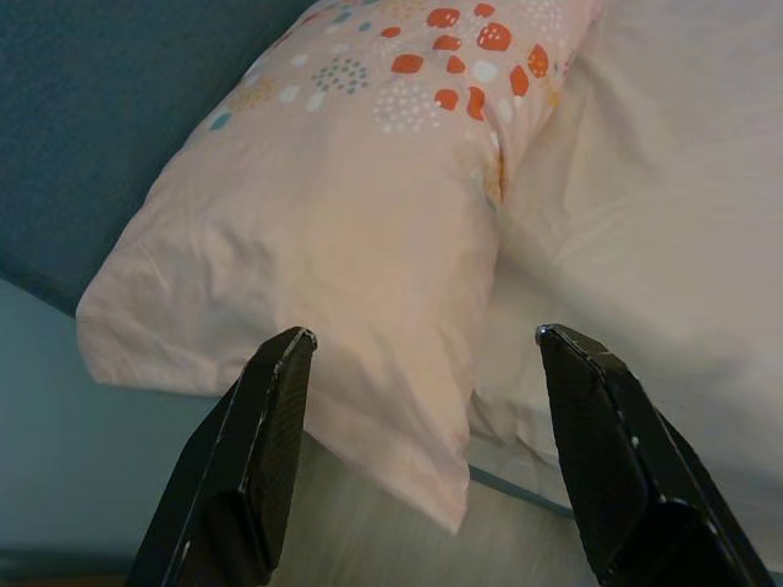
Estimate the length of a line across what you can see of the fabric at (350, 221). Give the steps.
Actual size ≈ 33.4 cm
Edges: (164, 172), (494, 259)
Size in the image = √((494 − 164)² + (259 − 172)²) = 341 px
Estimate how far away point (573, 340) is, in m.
0.10
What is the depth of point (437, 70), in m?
0.47
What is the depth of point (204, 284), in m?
0.44
